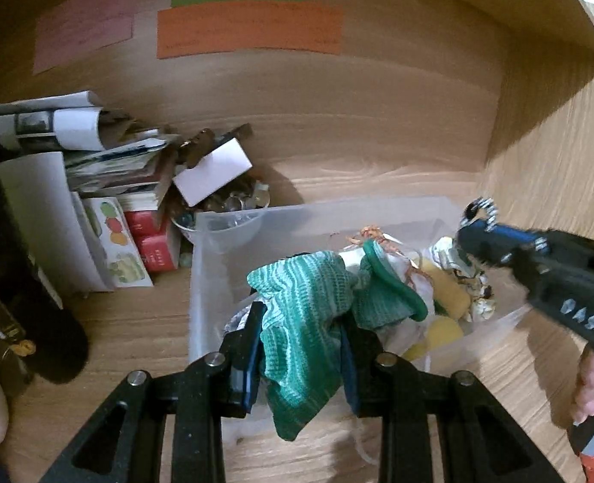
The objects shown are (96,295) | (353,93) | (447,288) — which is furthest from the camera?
(353,93)

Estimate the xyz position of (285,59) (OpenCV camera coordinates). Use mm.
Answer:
(-14, -202, 244)

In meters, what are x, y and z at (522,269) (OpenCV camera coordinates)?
(0.108, 0.013, 0.092)

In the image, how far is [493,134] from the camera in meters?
0.352

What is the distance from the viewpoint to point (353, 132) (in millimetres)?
318

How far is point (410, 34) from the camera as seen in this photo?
240 mm

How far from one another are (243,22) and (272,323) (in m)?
0.289

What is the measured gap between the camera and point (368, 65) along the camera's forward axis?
264 millimetres

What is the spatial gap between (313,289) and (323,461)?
12.9 centimetres

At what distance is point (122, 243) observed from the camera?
202 mm

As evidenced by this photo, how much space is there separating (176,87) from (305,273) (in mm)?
262

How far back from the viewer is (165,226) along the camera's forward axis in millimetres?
226

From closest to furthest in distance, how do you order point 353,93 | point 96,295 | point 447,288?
point 447,288 → point 96,295 → point 353,93

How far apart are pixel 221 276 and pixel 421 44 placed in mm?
375

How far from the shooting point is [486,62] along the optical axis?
0.269 m

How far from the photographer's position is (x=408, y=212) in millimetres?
256

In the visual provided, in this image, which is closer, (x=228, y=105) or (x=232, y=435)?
(x=232, y=435)

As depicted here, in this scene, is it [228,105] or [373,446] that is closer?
[373,446]

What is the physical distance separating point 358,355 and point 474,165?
18.65 inches

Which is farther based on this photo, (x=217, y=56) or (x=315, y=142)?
(x=315, y=142)

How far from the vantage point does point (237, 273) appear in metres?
0.251

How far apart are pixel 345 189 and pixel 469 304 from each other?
23.3cm

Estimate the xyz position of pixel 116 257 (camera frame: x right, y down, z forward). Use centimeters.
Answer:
(-17.2, 1.5, 20.9)
